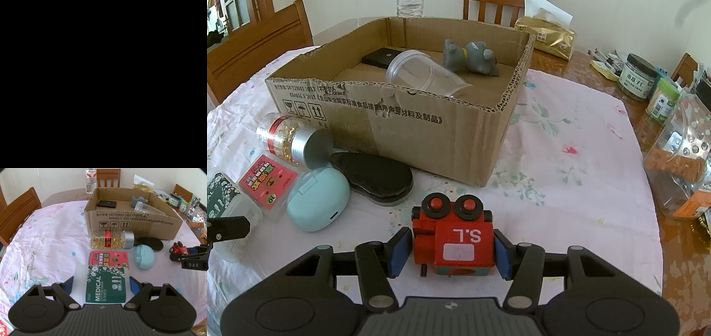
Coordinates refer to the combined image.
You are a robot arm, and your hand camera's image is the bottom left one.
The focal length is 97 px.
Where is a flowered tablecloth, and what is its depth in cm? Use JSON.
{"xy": [45, 245], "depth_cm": 22.5}
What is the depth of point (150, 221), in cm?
18.7
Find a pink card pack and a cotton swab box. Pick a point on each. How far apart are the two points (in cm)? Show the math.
Pink card pack: pixel (108, 259), depth ≈ 19.0 cm
Cotton swab box: pixel (102, 284), depth ≈ 12.4 cm
Offset across the image ≈ 3.3 cm
Depth offset = 19.0 - 12.4 = 6.6 cm
Total distance = √(offset across the image² + depth offset²) = √(3.3² + 6.6²) = 7.4 cm
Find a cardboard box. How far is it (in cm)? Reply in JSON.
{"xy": [142, 224], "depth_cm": 19.9}
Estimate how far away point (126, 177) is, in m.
0.94
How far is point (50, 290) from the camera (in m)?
0.08
